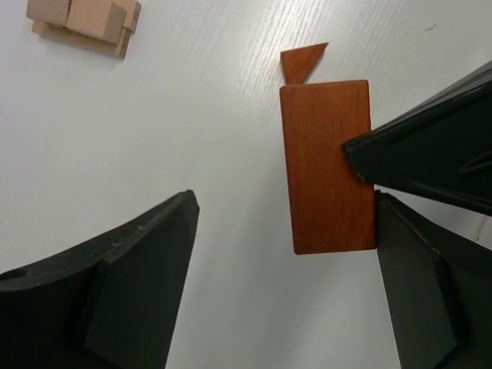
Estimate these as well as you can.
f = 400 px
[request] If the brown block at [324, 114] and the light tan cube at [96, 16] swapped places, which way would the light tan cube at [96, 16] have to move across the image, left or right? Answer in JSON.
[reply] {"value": "right"}
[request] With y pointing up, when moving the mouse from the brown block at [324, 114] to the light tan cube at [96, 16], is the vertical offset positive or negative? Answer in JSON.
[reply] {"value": "positive"}
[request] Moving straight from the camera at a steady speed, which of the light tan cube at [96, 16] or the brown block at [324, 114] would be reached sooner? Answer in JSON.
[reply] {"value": "the brown block"}
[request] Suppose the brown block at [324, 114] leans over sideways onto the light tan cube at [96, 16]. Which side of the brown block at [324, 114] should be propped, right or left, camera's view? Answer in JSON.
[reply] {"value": "left"}
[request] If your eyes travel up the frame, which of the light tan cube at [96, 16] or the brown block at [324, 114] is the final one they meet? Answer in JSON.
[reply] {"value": "the light tan cube"}
